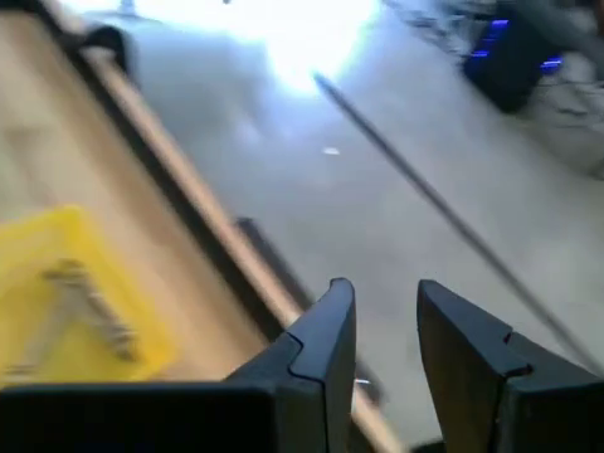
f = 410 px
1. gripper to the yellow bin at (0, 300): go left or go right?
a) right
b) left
b
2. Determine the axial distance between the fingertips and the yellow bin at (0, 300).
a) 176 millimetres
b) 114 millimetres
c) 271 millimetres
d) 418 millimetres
a
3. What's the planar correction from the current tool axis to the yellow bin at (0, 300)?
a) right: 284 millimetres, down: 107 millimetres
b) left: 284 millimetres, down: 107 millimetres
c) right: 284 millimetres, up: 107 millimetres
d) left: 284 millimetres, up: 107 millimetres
b
